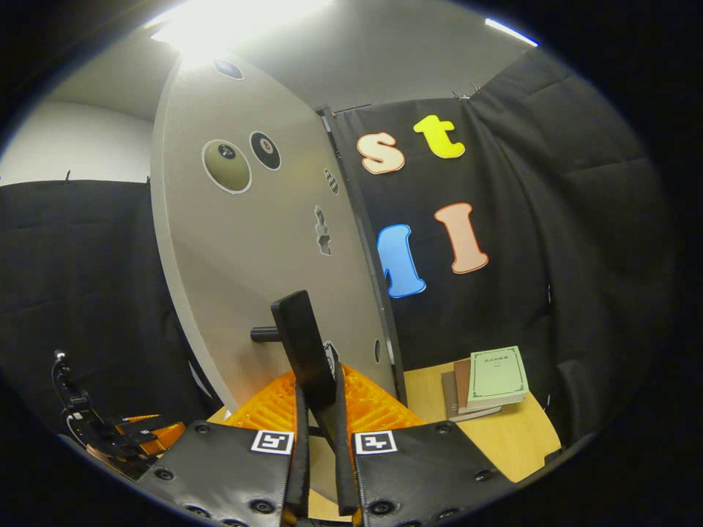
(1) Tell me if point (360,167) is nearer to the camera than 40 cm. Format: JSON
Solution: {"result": false}
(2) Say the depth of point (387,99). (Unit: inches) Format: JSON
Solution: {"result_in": 36.7}
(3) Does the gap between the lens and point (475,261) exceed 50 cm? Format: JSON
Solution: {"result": true}
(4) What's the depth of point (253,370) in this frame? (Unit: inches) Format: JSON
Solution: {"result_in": 4.3}
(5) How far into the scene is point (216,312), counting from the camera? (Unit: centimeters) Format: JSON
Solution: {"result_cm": 10.0}
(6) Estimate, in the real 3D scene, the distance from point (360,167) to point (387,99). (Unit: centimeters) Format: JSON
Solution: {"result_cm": 54.3}
